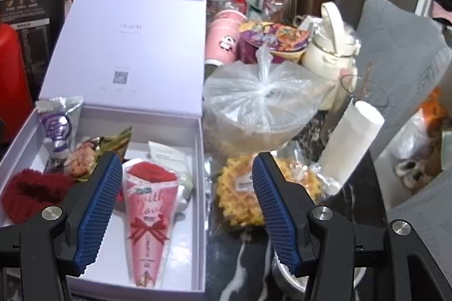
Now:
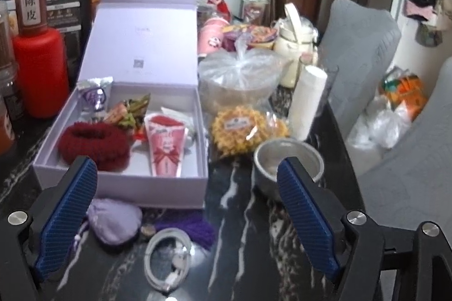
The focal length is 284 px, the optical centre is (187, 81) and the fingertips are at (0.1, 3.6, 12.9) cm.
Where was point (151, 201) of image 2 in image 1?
[122, 297]
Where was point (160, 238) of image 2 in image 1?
out of view
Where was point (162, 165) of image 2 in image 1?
[141, 245]
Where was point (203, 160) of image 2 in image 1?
[200, 234]
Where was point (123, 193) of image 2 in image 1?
[82, 289]
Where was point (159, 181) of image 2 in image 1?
[132, 289]
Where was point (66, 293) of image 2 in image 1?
out of view
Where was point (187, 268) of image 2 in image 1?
out of view
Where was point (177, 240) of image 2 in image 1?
out of view
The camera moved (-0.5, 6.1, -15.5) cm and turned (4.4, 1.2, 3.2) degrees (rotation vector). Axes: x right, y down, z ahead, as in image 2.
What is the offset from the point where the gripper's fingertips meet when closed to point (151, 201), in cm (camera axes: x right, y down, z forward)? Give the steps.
In image 1: (122, 297)
Lens distortion: too large to triangulate
Estimated depth ≈ 33.1 cm
Right of the camera ≈ -4.5 cm
Down from the camera ≈ 14.9 cm
Offset = (right, down, depth) - fingertips = (-4.5, 14.9, 33.1) - (0.1, 3.6, 12.9) = (-4.6, 11.3, 20.2) cm
Between the fingers? no
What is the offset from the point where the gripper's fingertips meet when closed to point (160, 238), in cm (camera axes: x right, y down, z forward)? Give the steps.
In image 1: out of view, so can't triangulate
Estimated depth ≈ 28.2 cm
Right of the camera ≈ -3.0 cm
Down from the camera ≈ 17.6 cm
Offset = (right, down, depth) - fingertips = (-3.0, 17.6, 28.2) - (0.1, 3.6, 12.9) = (-3.1, 14.0, 15.3) cm
Between the fingers? no
